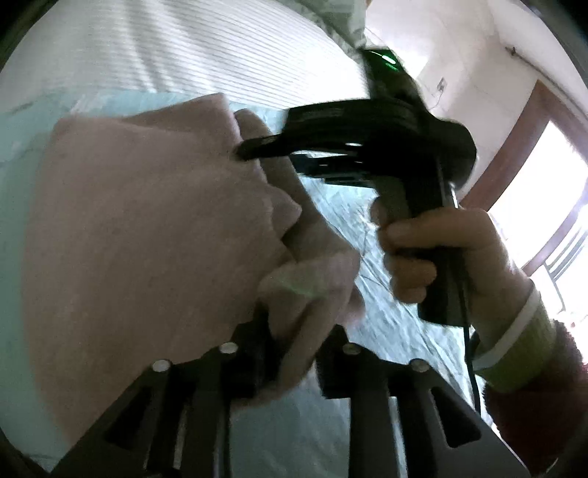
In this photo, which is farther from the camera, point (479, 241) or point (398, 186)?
point (398, 186)

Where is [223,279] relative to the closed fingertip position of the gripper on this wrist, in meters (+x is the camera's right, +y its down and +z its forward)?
(-0.033, -0.018, -0.018)

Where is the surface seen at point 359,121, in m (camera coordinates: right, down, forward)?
(0.028, -0.051, 0.079)

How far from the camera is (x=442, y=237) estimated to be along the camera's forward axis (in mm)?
88

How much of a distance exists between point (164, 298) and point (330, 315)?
82 millimetres

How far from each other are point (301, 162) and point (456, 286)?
0.451 feet

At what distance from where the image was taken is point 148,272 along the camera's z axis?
10.4cm

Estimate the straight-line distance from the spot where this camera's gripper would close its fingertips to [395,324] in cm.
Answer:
9.8

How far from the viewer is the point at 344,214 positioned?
25.7 cm

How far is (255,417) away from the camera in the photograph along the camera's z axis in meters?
0.097

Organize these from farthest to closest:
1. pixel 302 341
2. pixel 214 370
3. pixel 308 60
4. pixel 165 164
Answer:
pixel 308 60 → pixel 165 164 → pixel 302 341 → pixel 214 370

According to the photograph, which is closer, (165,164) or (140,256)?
(140,256)

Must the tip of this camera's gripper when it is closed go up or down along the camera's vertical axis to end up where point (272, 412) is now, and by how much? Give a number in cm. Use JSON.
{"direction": "down", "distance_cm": 5.6}

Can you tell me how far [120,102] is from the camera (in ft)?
0.695

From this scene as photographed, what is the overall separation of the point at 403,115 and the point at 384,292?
0.154m

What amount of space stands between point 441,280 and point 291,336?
7.6cm

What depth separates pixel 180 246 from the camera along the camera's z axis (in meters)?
0.114

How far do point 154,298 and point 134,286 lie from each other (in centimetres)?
1.4

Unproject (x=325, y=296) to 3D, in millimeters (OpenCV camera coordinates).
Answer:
(16, 22, 96)

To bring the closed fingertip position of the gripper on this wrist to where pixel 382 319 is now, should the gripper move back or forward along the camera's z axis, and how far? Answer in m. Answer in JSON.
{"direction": "forward", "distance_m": 0.033}

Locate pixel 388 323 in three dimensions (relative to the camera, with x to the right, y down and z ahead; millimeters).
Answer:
(79, 61, 163)

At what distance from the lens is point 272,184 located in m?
0.162

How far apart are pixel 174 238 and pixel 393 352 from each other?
0.167 m

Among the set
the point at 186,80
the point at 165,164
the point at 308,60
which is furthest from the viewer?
the point at 308,60

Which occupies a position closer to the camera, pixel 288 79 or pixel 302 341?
pixel 302 341

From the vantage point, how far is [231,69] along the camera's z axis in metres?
0.309

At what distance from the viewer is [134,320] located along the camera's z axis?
0.308 feet
